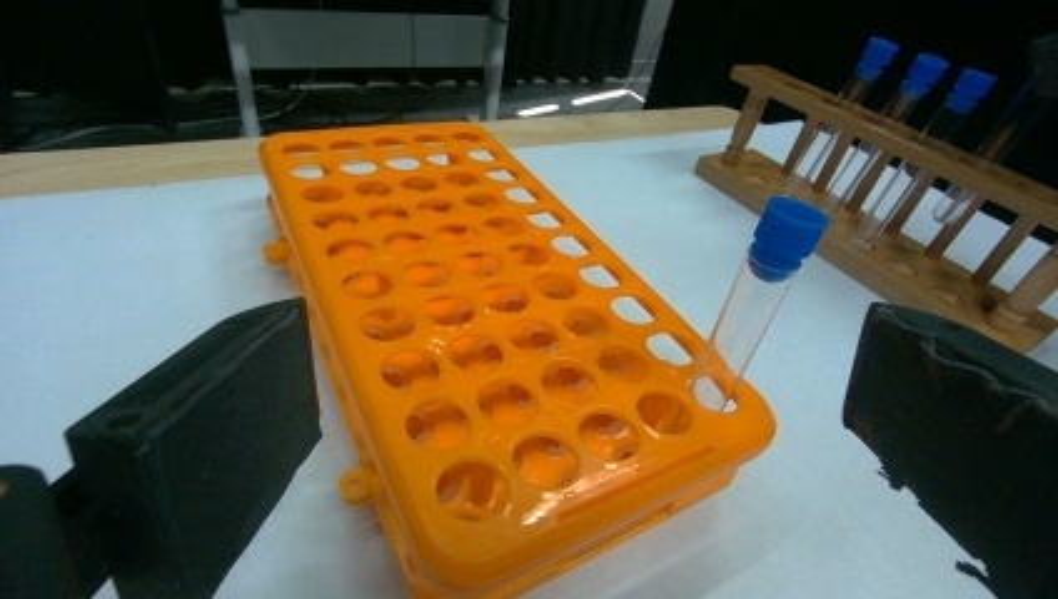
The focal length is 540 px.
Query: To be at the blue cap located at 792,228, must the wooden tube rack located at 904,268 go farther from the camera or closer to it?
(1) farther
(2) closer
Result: (2)
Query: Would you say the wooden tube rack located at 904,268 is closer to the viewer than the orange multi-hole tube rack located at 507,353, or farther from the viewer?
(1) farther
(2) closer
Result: (1)
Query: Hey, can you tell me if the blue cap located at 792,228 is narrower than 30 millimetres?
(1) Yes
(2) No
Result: (1)
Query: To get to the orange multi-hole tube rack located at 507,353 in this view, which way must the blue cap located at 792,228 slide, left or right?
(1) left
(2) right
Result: (1)
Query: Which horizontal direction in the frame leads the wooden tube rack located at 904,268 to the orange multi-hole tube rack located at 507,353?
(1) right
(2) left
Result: (2)
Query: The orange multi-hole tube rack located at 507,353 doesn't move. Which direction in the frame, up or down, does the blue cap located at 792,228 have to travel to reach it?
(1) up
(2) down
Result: (2)
